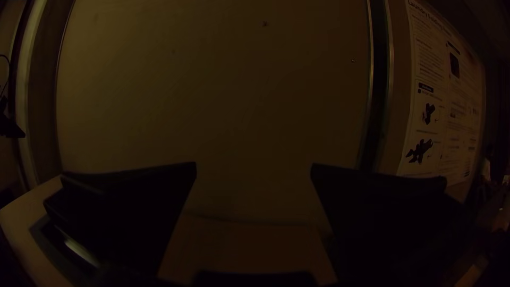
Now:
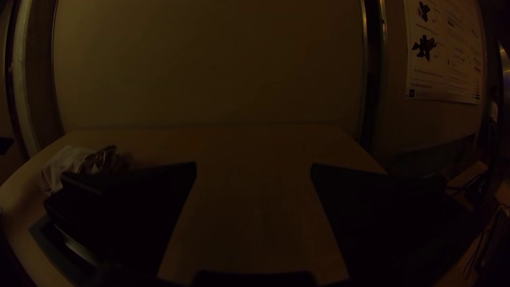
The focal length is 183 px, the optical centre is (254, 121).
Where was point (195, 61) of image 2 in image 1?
[195, 161]
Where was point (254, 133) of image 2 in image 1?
[241, 234]
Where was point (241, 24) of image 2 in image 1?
[243, 135]
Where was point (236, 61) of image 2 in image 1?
[233, 170]
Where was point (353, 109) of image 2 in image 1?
hidden
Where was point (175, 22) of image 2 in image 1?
[178, 115]
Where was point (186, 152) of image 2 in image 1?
[183, 248]
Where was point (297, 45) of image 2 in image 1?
[292, 162]
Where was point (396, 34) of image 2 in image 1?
[393, 145]
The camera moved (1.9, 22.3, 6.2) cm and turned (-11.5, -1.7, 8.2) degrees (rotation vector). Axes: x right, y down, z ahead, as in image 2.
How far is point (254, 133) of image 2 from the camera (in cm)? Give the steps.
Match in image 1: (241, 234)
Lens distortion: too large to triangulate
Estimated depth ≈ 50.3 cm
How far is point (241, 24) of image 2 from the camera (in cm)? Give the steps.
Match in image 1: (243, 135)
Lens distortion: too large to triangulate
Estimated depth ≈ 48.6 cm
